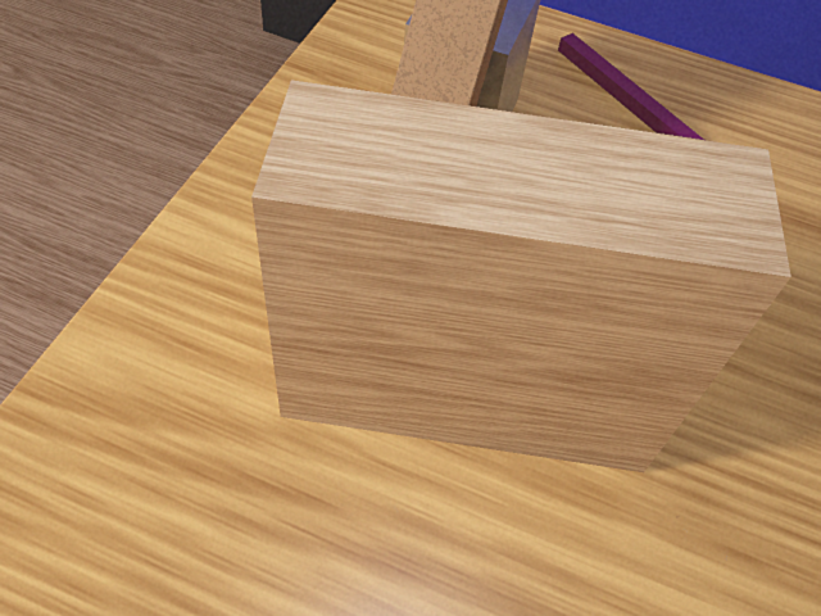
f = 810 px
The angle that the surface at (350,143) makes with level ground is 0°.
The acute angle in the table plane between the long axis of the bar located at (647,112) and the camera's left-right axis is 54°.
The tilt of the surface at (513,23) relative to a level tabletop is 1°.
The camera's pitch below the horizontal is 55°.
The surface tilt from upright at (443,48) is 37°.
